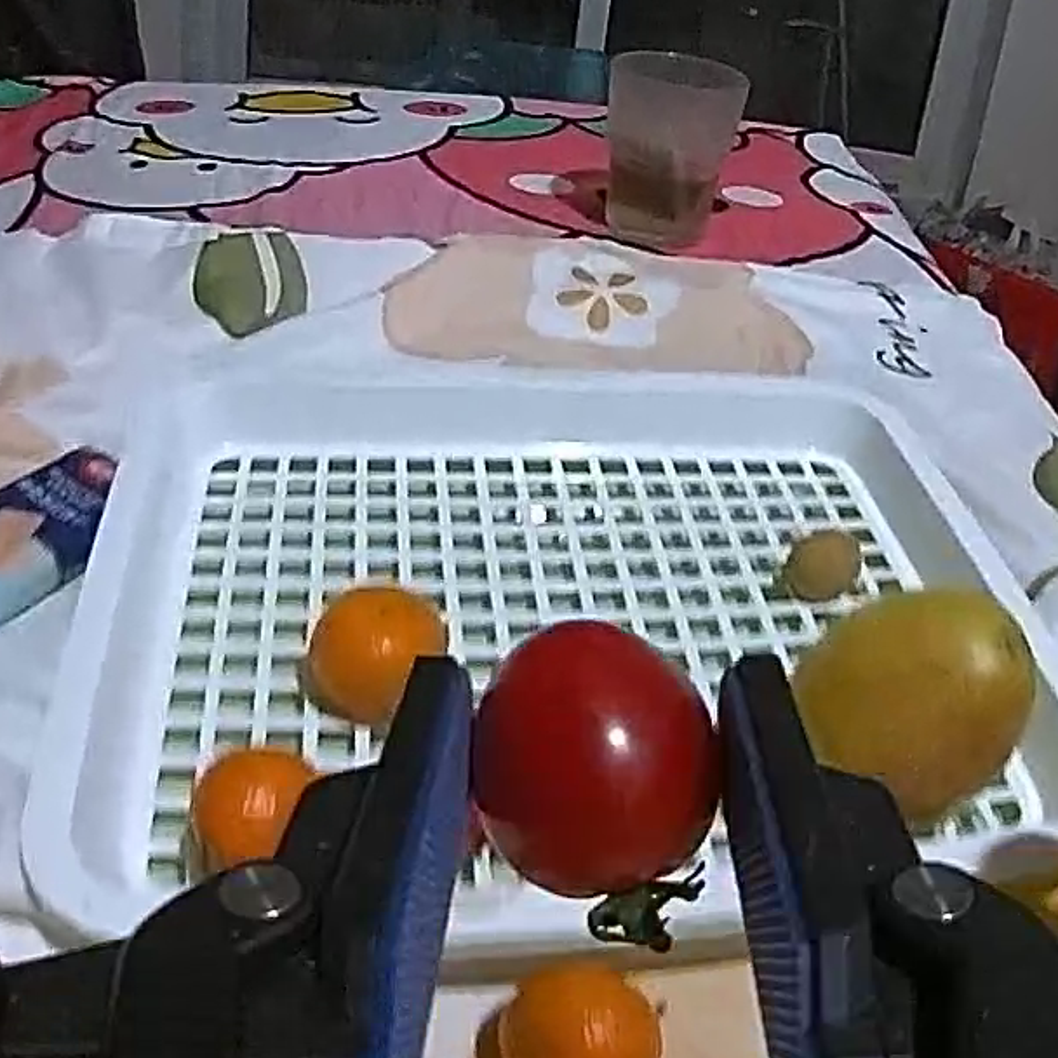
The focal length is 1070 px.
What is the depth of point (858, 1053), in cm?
6.6
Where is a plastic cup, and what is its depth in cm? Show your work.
Location: (670, 105)
Endpoints: (609, 146), (727, 155)
Apparent size = √((727 − 609)² + (155 − 146)²) = 118 px
Real size ≈ 7.4 cm
Distance = focal length × real size ÷ apparent size = 1070 × 7.4 ÷ 118 = 67.1 cm
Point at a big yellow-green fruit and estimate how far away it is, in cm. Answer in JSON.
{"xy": [912, 693], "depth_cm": 26.5}
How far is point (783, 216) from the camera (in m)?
0.745
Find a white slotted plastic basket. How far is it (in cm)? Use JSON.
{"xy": [651, 505], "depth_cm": 42.2}
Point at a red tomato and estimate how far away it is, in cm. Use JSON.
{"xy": [592, 740], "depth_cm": 10.8}
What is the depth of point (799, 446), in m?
0.469
